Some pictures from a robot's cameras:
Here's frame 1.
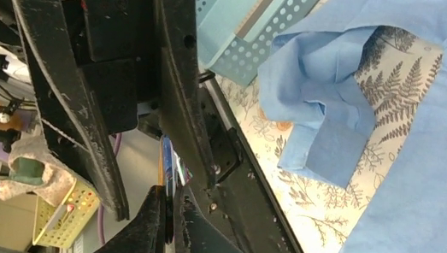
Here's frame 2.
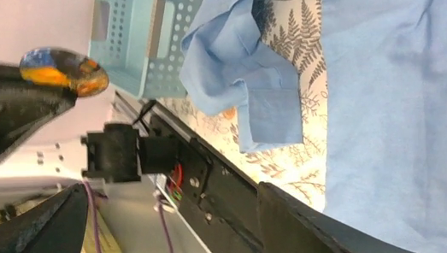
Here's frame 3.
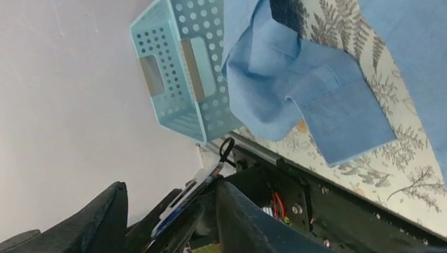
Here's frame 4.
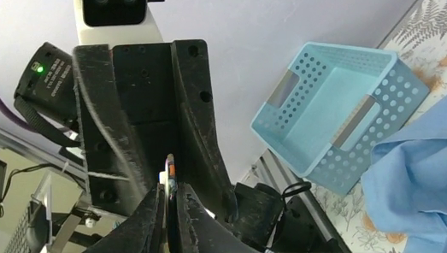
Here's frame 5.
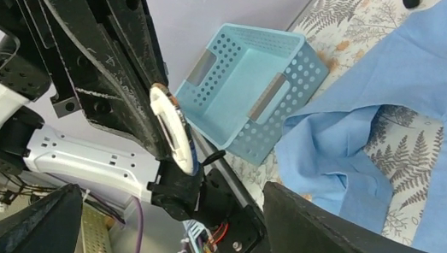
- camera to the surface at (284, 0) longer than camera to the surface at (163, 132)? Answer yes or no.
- yes
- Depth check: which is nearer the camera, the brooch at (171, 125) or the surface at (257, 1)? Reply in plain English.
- The brooch at (171, 125), I think.
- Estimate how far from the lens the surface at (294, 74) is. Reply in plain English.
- About 578 millimeters from the camera.
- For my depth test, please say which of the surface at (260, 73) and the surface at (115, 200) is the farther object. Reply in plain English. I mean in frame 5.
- That would be the surface at (115, 200).
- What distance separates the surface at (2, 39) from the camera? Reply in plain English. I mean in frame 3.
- Depth: 622 millimeters.
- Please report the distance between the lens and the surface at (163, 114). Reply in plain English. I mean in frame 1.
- The surface at (163, 114) sits about 221 millimeters away.
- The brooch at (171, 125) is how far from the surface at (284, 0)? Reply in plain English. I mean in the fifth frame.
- Straight line: 745 millimeters.
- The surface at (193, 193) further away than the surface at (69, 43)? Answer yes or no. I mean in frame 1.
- yes
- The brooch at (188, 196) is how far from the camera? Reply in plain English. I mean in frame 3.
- The brooch at (188, 196) sits about 163 millimeters away.
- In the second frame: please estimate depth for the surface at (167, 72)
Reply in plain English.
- Depth: 544 millimeters.
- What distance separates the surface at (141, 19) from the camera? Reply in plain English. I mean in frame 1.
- Somewhere near 206 millimeters.
